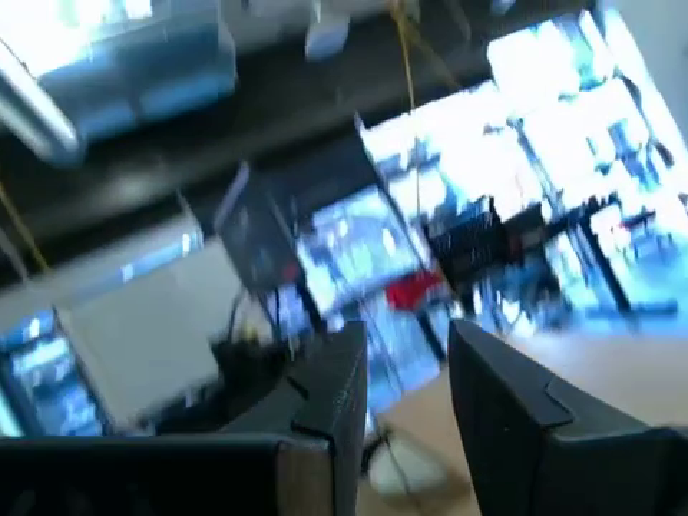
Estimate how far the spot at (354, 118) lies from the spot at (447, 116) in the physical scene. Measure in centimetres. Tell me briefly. Taking depth into account, the spot at (447, 116) and the spot at (354, 118) are 68.4 centimetres apart.
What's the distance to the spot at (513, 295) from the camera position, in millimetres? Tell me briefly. The camera sees the spot at (513, 295) at a depth of 3639 millimetres.
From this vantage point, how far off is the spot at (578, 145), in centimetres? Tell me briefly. From the lens, the spot at (578, 145) is about 344.3 centimetres away.
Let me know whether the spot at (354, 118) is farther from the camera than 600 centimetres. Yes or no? no
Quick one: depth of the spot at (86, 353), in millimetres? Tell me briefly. The z-distance from the camera to the spot at (86, 353) is 2946 millimetres.
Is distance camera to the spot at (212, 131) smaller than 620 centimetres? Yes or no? yes
